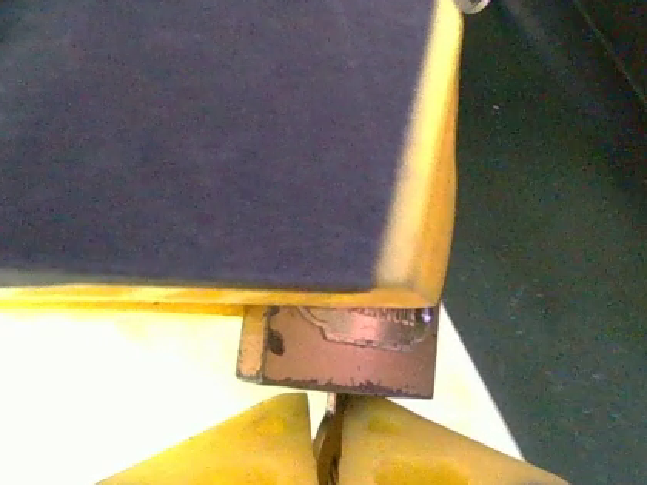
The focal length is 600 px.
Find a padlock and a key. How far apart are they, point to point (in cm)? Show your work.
Padlock: at (341, 351), depth ≈ 7.6 cm
Key: at (327, 484), depth ≈ 7.0 cm
Offset in the image plane ≈ 1.4 cm
Depth offset = 7.6 − 7.0 = 0.6 cm
Distance = √(offset in the image plane² + depth offset²) = √(1.4² + 0.6²) = 1.5 cm
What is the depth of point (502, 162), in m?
0.119
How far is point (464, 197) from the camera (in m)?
0.132
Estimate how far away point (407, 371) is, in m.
0.080
